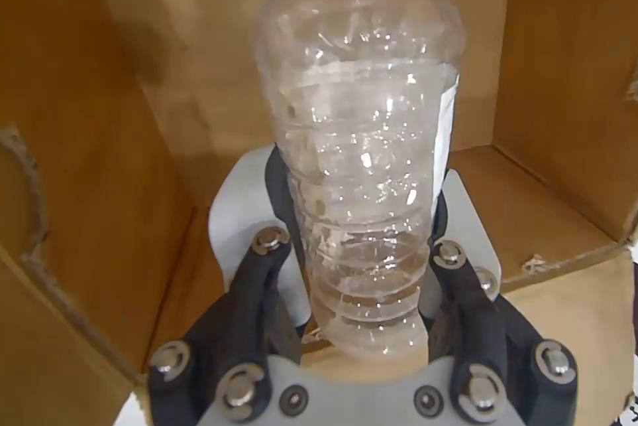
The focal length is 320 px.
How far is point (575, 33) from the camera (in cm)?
20.0
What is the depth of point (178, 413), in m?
0.06
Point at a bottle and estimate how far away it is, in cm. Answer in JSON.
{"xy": [359, 41], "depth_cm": 7.4}
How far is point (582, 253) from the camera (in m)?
0.19
